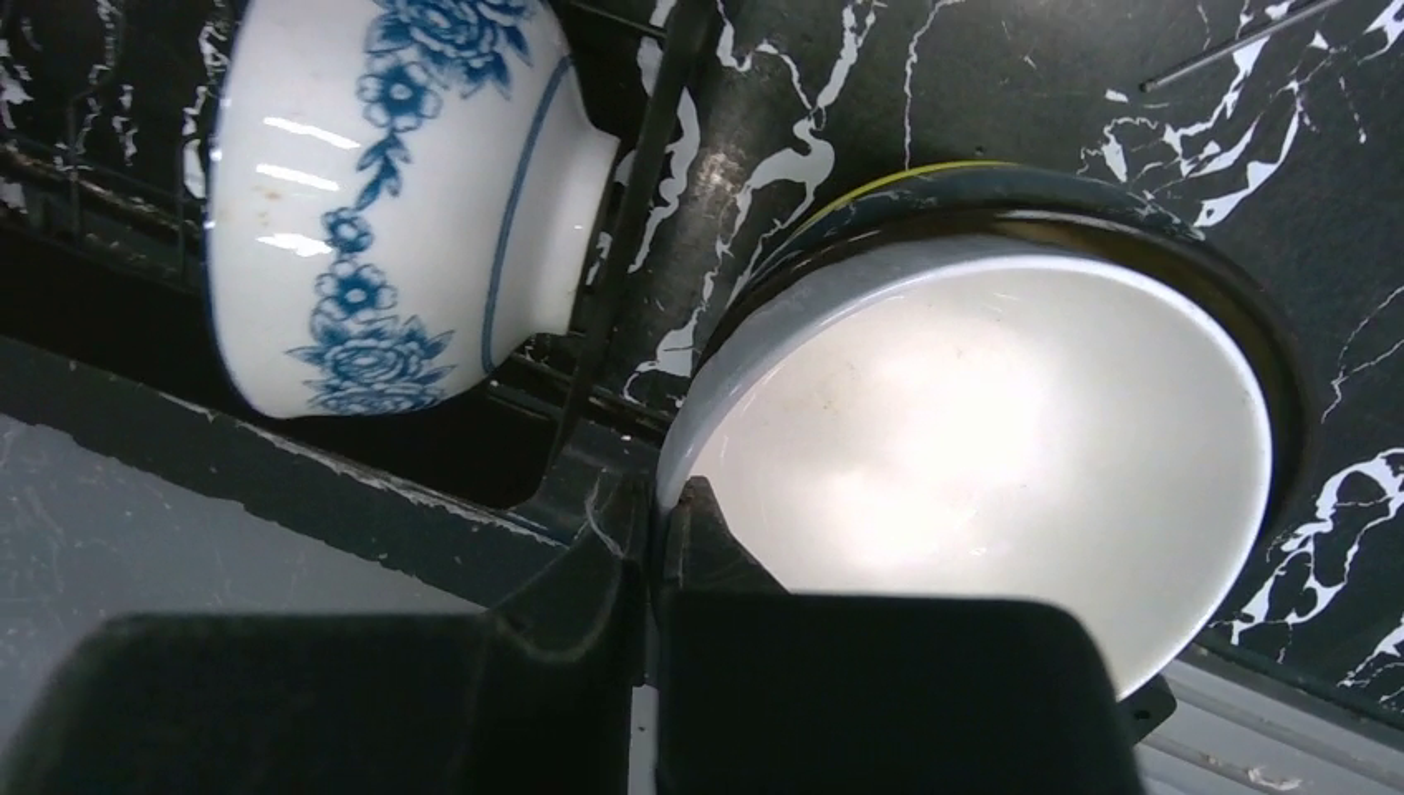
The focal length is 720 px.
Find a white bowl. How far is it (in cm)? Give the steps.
Location: (411, 158)
Edge pixels: (211, 208), (598, 208)
Apparent size = 598 - 211 = 387 px
Real size ≈ 6.9 cm
Distance from the camera = focal length * real size / apparent size = 720 * 6.9 / 387 = 12.8 cm
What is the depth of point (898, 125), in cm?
20.4
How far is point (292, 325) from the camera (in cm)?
12.4
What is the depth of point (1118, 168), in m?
0.200
